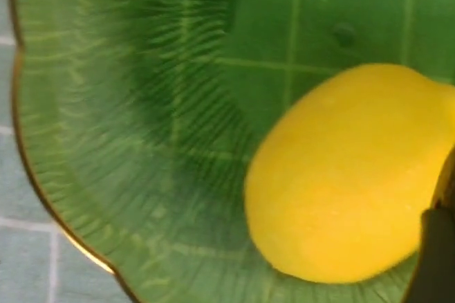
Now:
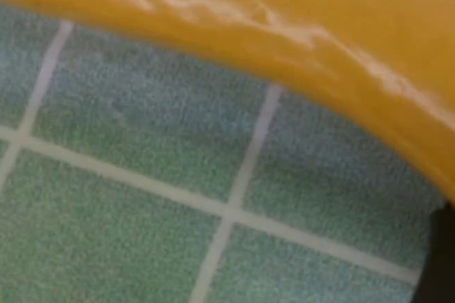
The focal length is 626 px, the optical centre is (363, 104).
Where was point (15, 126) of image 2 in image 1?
out of view
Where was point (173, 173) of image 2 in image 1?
out of view
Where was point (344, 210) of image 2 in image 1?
out of view
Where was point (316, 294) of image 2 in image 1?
out of view
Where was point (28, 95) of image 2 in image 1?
out of view
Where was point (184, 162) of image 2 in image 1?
out of view
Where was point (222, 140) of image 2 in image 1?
out of view
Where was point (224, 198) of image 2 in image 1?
out of view
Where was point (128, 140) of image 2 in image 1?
out of view
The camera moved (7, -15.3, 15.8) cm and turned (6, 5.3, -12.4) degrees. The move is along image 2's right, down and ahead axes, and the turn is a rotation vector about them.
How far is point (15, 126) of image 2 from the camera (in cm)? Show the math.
Match in image 1: out of view, so can't triangulate
Estimated depth ≈ 13.7 cm
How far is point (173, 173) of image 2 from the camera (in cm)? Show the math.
Match in image 1: out of view, so can't triangulate
Estimated depth ≈ 13.3 cm
